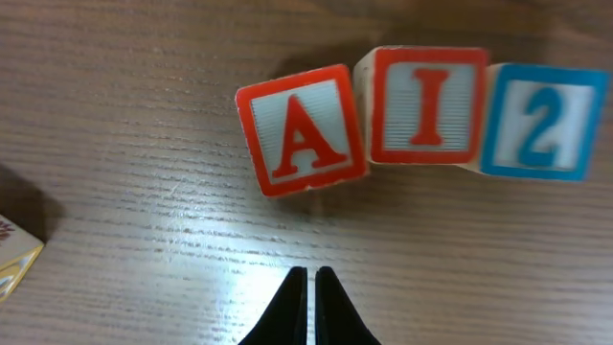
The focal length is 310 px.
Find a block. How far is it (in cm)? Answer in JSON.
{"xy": [418, 82], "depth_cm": 7.8}
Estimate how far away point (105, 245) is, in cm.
11.8
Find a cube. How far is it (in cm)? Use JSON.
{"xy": [297, 108], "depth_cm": 8.0}
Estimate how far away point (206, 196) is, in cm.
11.5
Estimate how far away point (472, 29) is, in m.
0.10
